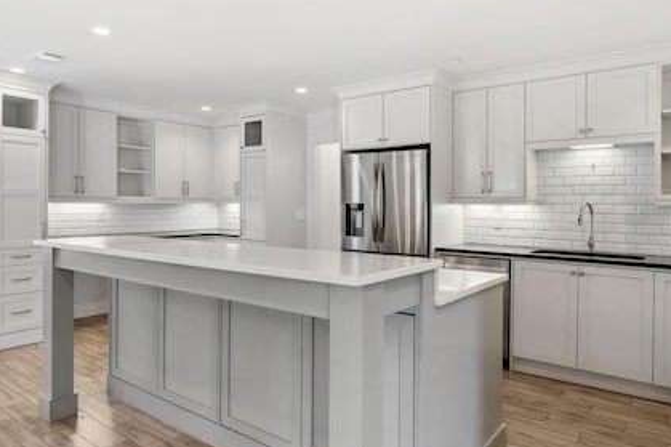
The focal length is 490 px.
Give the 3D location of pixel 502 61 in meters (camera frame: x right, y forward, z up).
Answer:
(1.34, 3.98, 1.30)

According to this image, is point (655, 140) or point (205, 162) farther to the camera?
point (205, 162)

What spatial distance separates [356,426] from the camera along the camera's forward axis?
1563mm

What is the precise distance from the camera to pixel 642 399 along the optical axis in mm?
3415

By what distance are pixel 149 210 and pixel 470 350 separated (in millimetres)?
5172

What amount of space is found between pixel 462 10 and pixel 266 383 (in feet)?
7.94

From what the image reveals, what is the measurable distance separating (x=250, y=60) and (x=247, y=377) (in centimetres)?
262

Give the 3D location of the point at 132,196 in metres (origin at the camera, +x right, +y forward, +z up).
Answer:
(-2.50, 5.99, 0.33)

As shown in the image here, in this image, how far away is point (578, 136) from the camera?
3909 millimetres

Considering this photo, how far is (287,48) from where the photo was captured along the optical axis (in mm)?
3725

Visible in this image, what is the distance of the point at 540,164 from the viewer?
14.3 ft

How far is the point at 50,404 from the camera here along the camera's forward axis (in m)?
2.91

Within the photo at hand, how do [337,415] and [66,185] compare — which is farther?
[66,185]

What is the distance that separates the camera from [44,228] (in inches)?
184

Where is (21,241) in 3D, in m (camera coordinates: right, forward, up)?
(-2.90, 4.50, -0.16)

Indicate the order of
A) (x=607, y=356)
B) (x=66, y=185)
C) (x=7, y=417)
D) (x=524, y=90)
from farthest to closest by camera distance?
(x=66, y=185) → (x=524, y=90) → (x=607, y=356) → (x=7, y=417)

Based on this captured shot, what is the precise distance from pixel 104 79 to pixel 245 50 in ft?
5.61

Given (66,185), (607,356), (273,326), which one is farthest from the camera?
(66,185)

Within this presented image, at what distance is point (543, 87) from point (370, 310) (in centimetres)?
326

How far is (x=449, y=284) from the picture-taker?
89.4 inches

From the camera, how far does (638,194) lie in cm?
392

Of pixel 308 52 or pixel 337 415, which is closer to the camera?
pixel 337 415

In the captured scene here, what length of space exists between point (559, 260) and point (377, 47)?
82.9 inches
